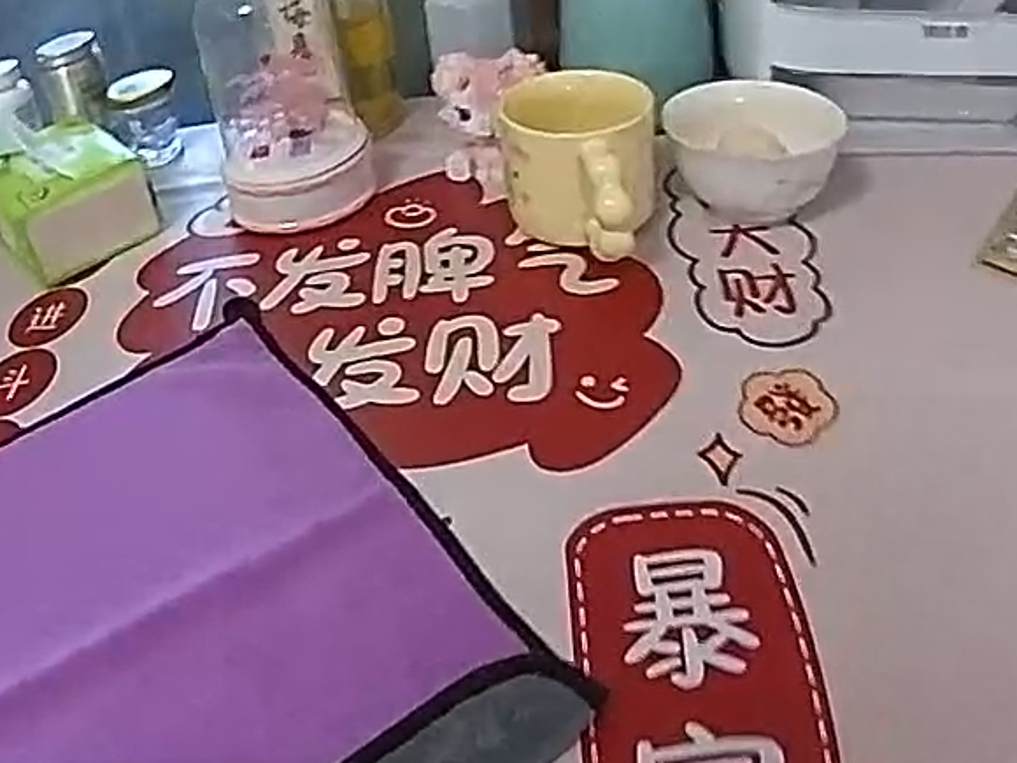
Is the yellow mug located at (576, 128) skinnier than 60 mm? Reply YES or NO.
NO.
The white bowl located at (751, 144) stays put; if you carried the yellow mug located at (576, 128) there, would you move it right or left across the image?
Right.
